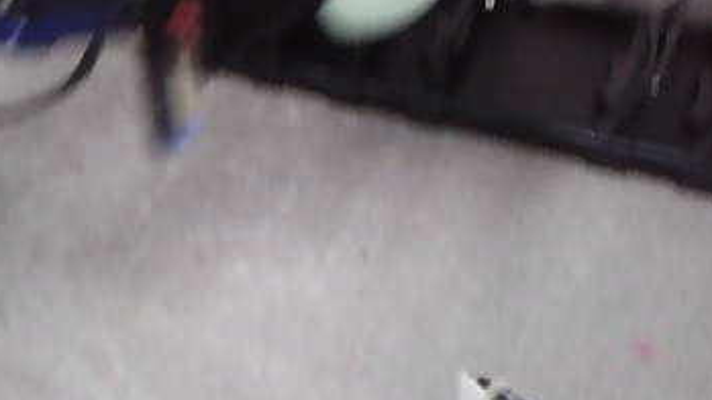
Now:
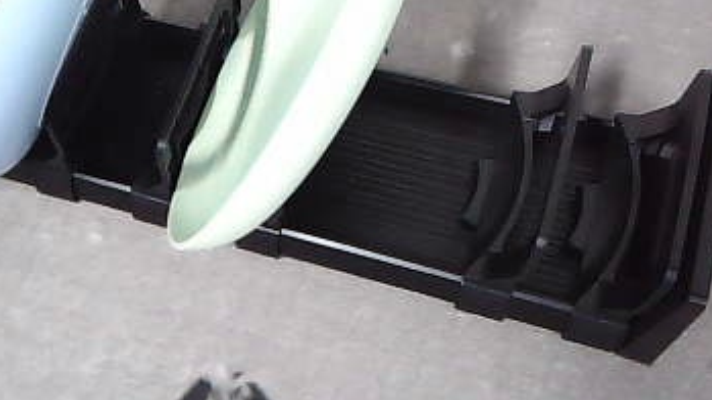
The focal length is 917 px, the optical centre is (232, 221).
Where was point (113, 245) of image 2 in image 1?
[308, 119]
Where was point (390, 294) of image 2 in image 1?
[531, 156]
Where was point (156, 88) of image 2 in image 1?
hidden
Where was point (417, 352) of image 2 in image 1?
[551, 196]
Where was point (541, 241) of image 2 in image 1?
[655, 83]
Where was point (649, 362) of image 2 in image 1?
out of view
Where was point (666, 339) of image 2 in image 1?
out of view
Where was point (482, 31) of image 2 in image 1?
out of view
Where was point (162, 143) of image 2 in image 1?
hidden
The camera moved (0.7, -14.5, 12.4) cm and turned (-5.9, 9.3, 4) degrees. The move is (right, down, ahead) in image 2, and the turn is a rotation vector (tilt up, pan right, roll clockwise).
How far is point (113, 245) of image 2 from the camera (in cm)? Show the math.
Match in image 1: (308, 119)
Lens distortion: small
Corrected for the turn = (308, 119) rotated by (5.9, -9.3, -4) degrees = (148, 22)
Parallax in y = 22 − 245 = -223 px
Pixels from centre = 22 − 221 = -199 px
Depth = (focal length × move down − pixels from centre × move ahead) ÷ parallax = (917 × (-14.5) − (-199) × 12.4) ÷ (-223) = (-13296.5 − (-2467.6)) ÷ (-223) = -10828.9 ÷ (-223) = 48.6 cm
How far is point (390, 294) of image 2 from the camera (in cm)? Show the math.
Match in image 1: (531, 156)
Lens distortion: small
Corrected for the turn = (531, 156) rotated by (5.9, -9.3, -4) degrees = (368, 49)
Parallax in y = 49 − 294 = -245 px
Pixels from centre = 49 − 221 = -172 px
Depth = (focal length × move down − pixels from centre × move ahead) ÷ parallax = (917 × (-14.5) − (-172) × 12.4) ÷ (-245) = (-13296.5 − (-2132.8)) ÷ (-245) = -11163.7 ÷ (-245) = 45.6 cm
